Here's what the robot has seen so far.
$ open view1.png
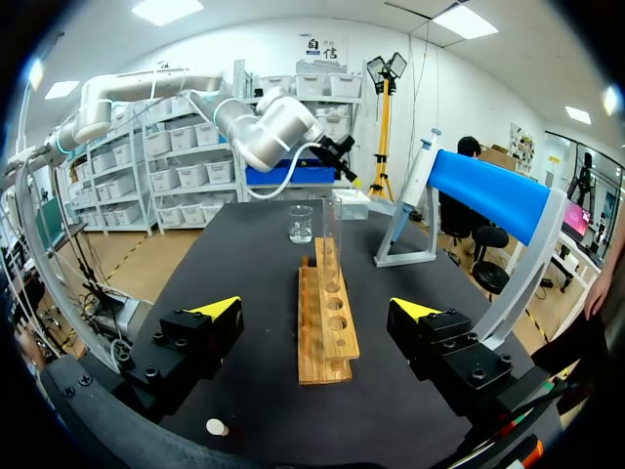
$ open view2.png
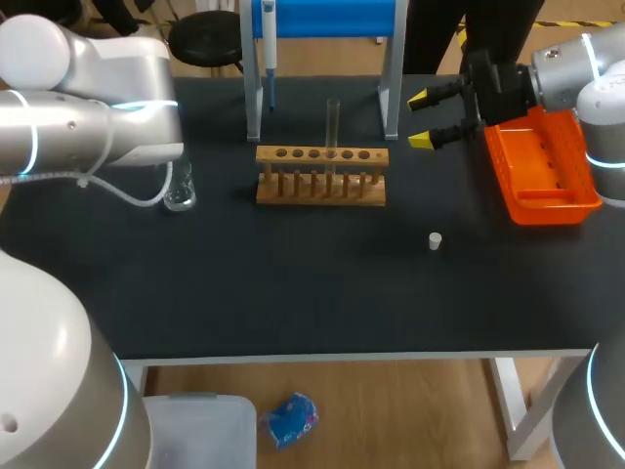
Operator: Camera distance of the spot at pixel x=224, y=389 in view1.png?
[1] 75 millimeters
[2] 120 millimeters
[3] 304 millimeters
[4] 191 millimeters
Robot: 4
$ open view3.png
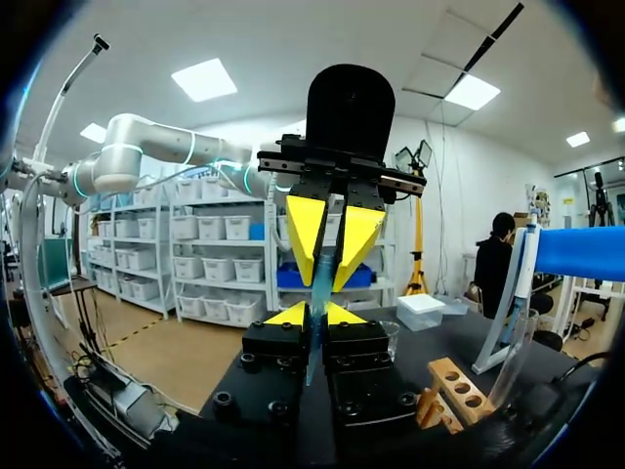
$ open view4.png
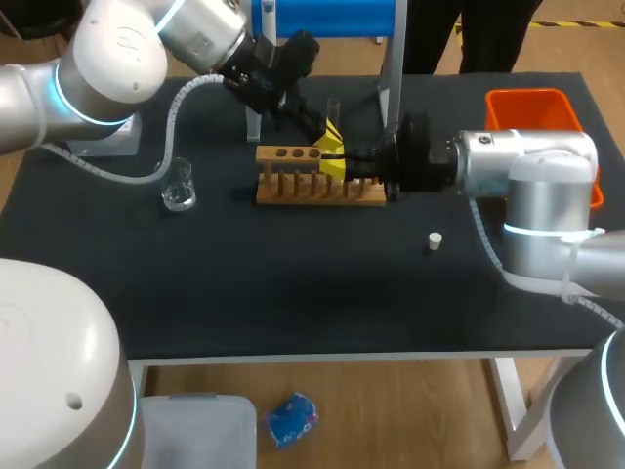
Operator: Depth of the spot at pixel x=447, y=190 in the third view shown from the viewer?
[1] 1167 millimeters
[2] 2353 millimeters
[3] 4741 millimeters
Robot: 2
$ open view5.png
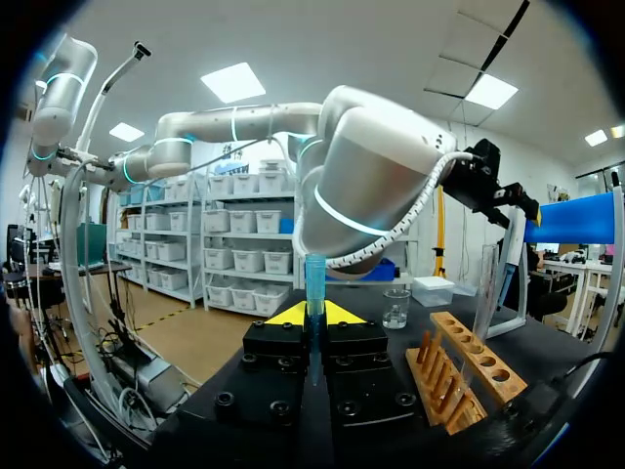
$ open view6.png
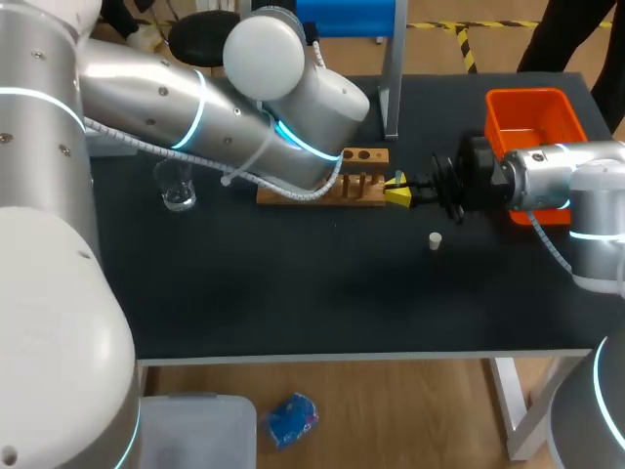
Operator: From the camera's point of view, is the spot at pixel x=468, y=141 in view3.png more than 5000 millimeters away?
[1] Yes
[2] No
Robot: 2
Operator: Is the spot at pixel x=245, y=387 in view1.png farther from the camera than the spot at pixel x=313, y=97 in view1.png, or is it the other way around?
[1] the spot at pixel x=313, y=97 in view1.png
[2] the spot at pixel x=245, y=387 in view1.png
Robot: 1
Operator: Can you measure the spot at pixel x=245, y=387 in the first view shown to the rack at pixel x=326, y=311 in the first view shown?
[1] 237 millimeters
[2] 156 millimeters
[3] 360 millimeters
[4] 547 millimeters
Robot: 2
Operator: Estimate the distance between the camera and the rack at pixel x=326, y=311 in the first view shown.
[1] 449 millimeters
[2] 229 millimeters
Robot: 2
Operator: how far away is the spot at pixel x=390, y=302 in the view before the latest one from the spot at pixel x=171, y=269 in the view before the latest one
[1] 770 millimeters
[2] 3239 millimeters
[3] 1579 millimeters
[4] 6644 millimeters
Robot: 2
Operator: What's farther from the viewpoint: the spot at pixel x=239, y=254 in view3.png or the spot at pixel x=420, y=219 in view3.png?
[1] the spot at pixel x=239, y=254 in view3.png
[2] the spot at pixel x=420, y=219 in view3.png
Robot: 1
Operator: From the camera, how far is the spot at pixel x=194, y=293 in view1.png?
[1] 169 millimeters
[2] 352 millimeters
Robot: 2
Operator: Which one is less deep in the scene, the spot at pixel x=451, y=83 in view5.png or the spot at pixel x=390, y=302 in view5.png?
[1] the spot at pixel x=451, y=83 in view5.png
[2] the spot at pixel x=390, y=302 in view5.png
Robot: 2
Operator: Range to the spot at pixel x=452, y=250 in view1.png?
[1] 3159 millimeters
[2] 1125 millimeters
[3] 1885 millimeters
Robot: 3
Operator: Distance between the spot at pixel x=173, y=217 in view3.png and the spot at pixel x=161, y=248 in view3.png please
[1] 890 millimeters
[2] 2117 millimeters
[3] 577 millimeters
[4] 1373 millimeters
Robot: 3
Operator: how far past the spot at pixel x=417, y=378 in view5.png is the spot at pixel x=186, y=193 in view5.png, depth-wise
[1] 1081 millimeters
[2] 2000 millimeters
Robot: 2
